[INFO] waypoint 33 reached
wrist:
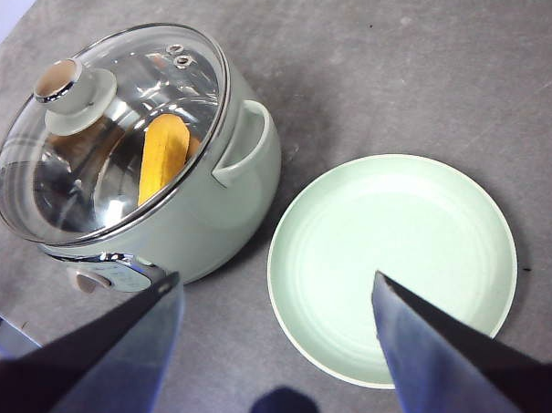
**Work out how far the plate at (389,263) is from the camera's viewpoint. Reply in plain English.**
About 14.2 inches.

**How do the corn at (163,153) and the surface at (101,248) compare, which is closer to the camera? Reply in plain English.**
The surface at (101,248) is closest.

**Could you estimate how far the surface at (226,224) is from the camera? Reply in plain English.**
About 14.3 inches from the camera.

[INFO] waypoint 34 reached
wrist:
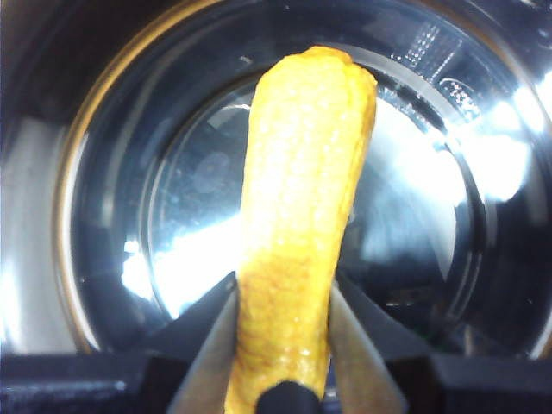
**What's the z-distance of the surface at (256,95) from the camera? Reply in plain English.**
I'd estimate 4.8 inches.

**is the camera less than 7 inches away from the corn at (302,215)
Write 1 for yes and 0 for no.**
1

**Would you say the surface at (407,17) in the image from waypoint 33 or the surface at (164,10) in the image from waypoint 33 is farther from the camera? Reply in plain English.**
The surface at (164,10) in the image from waypoint 33 is further away.

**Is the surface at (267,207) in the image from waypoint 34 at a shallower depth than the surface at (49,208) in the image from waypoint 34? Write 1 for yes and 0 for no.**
1

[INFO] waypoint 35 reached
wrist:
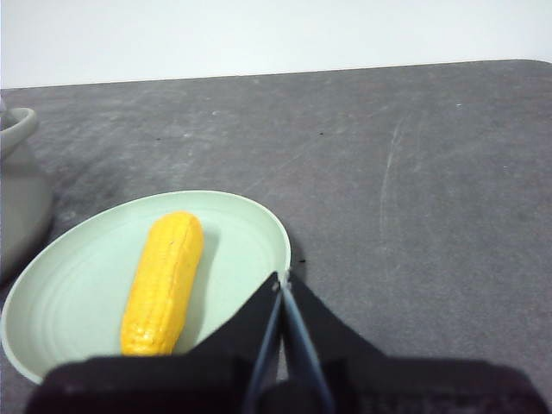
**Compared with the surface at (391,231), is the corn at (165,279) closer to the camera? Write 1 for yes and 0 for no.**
1

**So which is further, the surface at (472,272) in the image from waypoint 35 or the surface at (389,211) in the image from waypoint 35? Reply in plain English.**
The surface at (389,211) in the image from waypoint 35 is farther.

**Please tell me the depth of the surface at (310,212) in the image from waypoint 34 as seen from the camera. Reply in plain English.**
4.4 inches.

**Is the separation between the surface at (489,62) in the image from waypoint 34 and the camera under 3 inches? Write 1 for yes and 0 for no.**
0

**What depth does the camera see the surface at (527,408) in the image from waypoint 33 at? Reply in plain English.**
2.5 inches or so.

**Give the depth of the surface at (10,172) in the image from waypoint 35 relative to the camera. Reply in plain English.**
Depth: 11.7 inches.

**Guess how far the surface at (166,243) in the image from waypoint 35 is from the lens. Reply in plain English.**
I'd estimate 11.2 inches.

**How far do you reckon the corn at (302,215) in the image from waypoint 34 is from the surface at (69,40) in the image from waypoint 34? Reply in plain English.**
Just about 3.5 inches.

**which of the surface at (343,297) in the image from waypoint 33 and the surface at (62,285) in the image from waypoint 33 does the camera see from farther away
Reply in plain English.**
That's the surface at (62,285) in the image from waypoint 33.

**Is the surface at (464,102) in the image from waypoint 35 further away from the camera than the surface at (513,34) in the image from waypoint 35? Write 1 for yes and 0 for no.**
0

